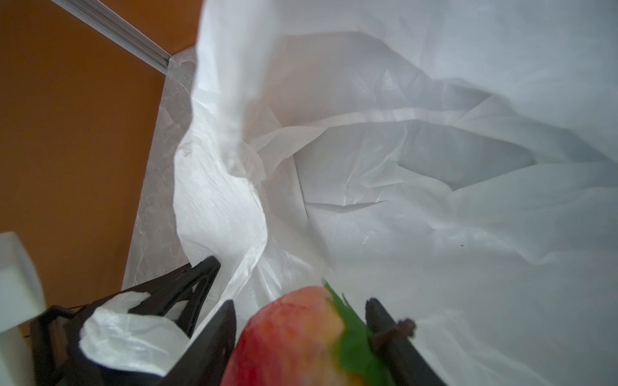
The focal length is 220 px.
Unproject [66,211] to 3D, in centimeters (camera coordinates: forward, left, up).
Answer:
(46.9, 51.3, -4.4)

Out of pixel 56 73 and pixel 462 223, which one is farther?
pixel 56 73

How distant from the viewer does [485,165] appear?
22.8 cm

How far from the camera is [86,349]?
120 millimetres

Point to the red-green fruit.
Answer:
(287,337)

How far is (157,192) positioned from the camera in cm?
50.9

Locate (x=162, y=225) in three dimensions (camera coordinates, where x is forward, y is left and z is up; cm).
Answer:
(47.4, 30.7, -7.3)

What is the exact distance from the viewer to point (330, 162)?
31.4 cm

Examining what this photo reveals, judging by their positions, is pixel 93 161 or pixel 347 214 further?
pixel 93 161

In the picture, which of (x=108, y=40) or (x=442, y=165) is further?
(x=108, y=40)

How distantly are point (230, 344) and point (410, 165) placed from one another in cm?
25.6

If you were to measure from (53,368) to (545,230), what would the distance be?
37.8 centimetres

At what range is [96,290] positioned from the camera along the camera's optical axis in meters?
0.504

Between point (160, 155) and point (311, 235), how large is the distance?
1.484 ft

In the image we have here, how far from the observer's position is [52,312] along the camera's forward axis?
0.149 m

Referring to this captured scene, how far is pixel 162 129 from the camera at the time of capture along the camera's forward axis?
551 millimetres

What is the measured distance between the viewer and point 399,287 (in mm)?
243

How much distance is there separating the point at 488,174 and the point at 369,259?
5.91 inches
